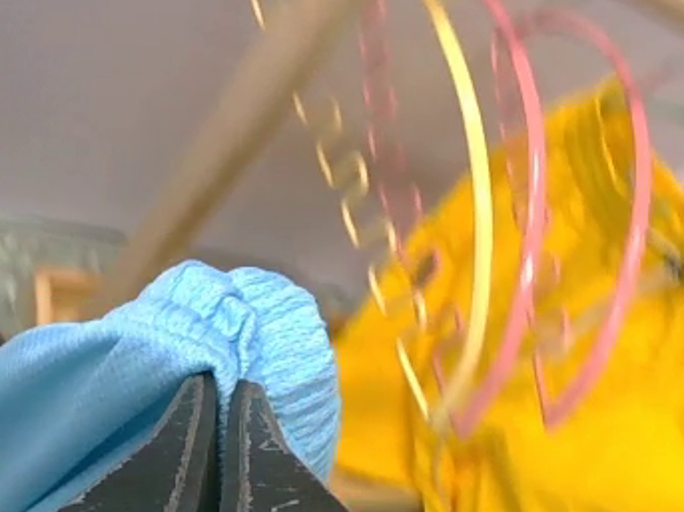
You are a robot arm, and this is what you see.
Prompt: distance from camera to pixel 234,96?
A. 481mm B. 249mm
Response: A

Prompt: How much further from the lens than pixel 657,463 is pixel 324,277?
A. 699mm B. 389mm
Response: B

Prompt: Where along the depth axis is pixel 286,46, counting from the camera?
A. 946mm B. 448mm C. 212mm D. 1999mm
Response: B

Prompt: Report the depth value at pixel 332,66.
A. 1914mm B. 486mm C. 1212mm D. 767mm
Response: D

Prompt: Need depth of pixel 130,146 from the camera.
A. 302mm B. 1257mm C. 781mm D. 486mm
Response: C

